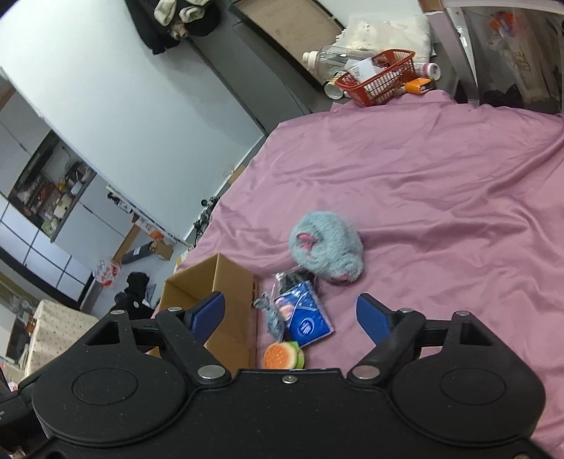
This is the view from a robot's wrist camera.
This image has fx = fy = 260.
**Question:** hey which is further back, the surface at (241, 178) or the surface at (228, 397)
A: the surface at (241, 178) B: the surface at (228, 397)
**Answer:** A: the surface at (241, 178)

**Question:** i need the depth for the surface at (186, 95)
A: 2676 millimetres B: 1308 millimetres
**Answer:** B: 1308 millimetres

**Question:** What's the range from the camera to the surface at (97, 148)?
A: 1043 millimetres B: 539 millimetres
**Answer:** A: 1043 millimetres

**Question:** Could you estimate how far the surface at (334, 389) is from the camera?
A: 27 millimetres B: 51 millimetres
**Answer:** B: 51 millimetres

